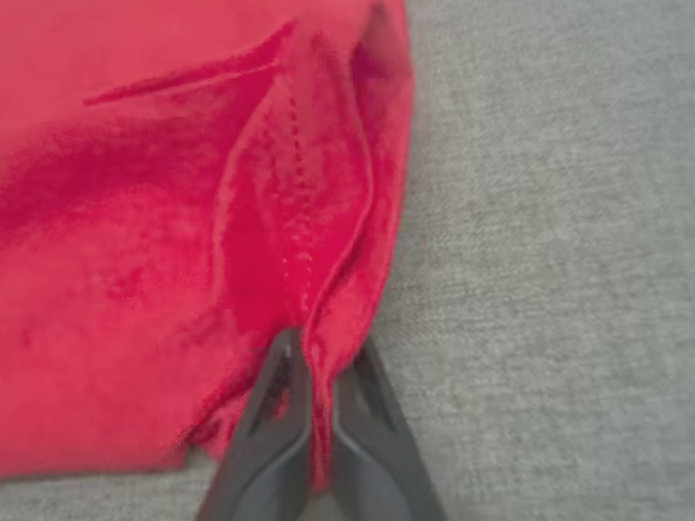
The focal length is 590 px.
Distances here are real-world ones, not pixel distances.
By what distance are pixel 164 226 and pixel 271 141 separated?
0.095ft

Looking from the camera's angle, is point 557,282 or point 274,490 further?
point 557,282

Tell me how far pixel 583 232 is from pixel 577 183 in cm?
1.1

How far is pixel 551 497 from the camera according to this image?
3.40 inches

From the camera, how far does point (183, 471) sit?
98 mm

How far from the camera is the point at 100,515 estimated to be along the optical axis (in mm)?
96

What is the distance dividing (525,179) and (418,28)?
0.052 metres

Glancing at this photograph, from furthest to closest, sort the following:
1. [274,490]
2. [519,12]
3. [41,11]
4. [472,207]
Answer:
1. [41,11]
2. [519,12]
3. [472,207]
4. [274,490]

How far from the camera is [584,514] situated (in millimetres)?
84

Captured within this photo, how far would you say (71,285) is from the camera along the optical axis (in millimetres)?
114

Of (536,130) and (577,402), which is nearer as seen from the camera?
(577,402)

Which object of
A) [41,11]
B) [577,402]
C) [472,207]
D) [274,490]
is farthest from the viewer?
[41,11]

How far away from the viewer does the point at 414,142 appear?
0.410 ft

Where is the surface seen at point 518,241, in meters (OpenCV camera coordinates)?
(0.031, -0.004, 0.109)

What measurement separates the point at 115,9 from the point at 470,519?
0.524 ft

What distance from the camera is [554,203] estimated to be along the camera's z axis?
112 mm

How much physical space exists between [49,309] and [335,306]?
5.8cm

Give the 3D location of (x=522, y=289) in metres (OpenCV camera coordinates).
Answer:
(0.030, 0.005, 0.104)

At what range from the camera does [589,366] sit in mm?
95

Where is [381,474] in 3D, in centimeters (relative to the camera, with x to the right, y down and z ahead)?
(0.4, 2.5, 6.8)

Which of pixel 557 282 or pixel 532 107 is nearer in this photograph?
pixel 557 282

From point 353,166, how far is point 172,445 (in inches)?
2.23

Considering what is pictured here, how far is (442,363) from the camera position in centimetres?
9.9
